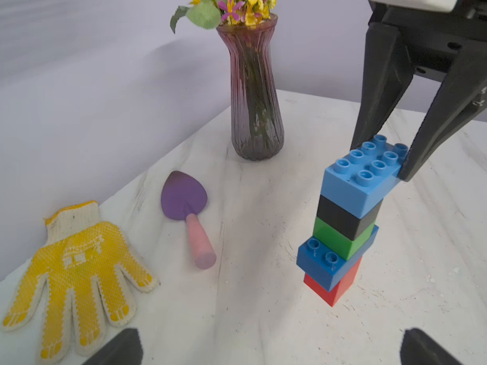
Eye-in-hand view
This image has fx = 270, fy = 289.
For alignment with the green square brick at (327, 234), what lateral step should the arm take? 1.4 in to the right, approximately.
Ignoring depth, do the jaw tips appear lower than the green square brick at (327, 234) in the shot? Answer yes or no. Yes.
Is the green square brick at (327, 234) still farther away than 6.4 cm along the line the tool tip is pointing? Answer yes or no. yes
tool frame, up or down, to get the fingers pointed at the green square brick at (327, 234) Shift down.
